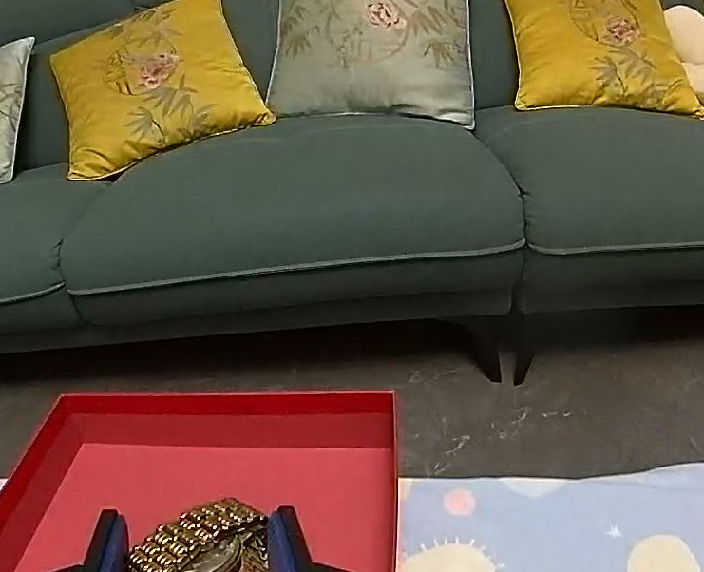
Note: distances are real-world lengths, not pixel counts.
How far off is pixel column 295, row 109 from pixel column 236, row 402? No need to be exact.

approx. 896 millimetres

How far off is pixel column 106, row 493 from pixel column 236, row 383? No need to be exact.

approx. 722 millimetres

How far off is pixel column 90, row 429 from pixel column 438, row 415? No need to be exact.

approx. 677 millimetres

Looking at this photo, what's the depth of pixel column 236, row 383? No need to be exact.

approx. 1075 millimetres

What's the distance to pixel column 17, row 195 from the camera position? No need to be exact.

approx. 999 millimetres

